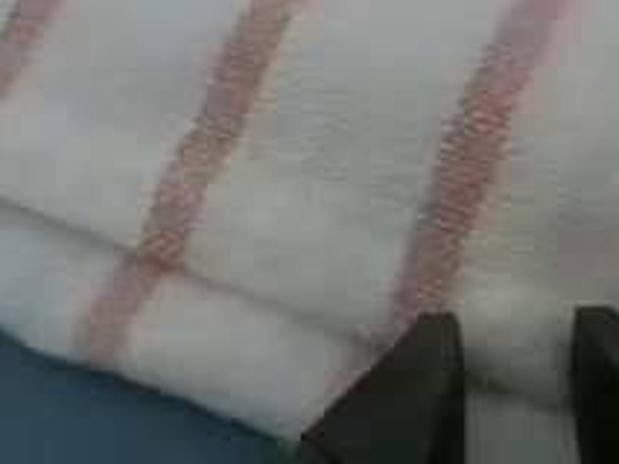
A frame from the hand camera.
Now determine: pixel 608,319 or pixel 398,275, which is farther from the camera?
Pixel 398,275
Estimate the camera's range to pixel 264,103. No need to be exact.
5 inches
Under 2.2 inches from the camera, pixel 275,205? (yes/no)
No
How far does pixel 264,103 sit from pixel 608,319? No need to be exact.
2 inches
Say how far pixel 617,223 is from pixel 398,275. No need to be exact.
1 inch
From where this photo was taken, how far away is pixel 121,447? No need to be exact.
5 inches
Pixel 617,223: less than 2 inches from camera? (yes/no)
No
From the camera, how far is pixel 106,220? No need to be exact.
5 inches
